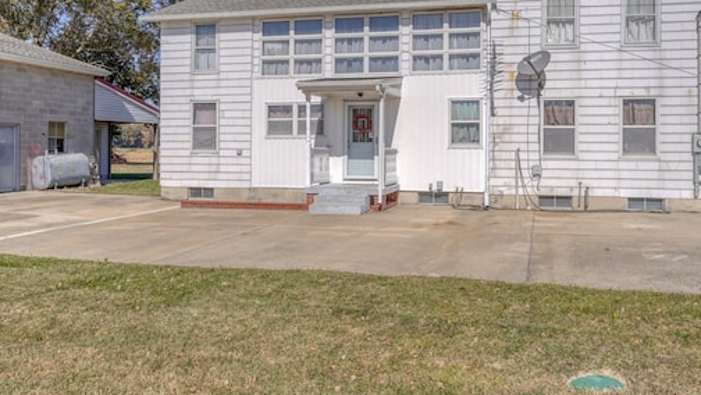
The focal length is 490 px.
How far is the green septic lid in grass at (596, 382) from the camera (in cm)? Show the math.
Endpoints: (569, 382), (624, 386)
Actual size ≈ 37.1 cm
Size in pixels = sqrt((624 - 569)^2 + (386 - 382)^2) = 55 px
Distance from the camera = focal length * actual size / size in pixels = 490 * 37.1 / 55 = 330.5 cm
